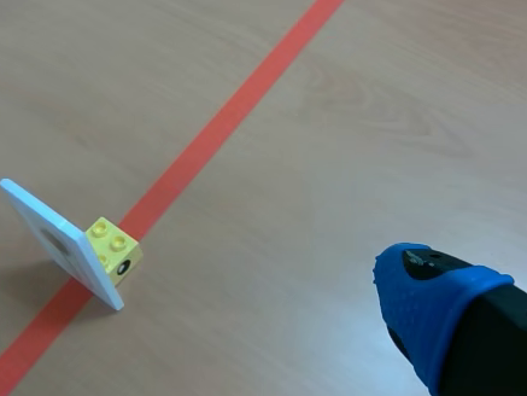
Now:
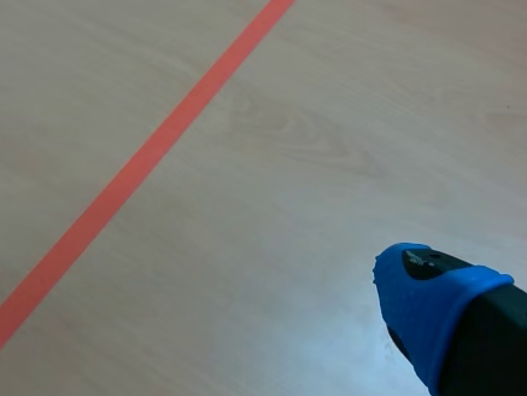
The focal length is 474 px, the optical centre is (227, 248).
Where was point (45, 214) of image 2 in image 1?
[112, 188]
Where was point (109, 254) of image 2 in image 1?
[177, 231]
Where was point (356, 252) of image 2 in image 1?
[438, 238]
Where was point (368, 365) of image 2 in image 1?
hidden
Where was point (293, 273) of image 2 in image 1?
[370, 258]
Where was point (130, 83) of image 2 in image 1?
[198, 55]
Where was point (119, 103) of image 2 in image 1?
[187, 75]
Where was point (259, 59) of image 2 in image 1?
[333, 31]
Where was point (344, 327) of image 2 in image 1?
hidden
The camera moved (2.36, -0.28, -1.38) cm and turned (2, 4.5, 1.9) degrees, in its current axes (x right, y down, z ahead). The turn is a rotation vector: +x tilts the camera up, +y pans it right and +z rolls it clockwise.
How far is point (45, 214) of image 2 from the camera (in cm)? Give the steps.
Match in image 1: (112, 188)
Lens distortion: small
Without the rotation = (112, 188) rotated by (-2, -4.5, -1.9) degrees = (71, 208)
Parallax in x = 71 − 45 = 26 px
Pixels from centre = 71 − 227 = -156 px
Depth = (focal length × move right − pixels from centre × move ahead) ÷ parallax = (474 × 2.36 − (-156) × (-1.38)) ÷ 26 = (1118.64 − 215.28) ÷ 26 = 903.36 ÷ 26 = 34.7 cm
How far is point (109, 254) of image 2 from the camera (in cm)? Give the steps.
Match in image 1: (177, 231)
Lens distortion: small
Without the rotation = (177, 231) rotated by (-2, -4.5, -1.9) degrees = (139, 250)
Parallax in x = 139 − 109 = 30 px
Pixels from centre = 139 − 227 = -88 px
Depth = (focal length × move right − pixels from centre × move ahead) ÷ parallax = (474 × 2.36 − (-88) × (-1.38)) ÷ 30 = (1118.64 − 121.44) ÷ 30 = 997.2 ÷ 30 = 33.2 cm
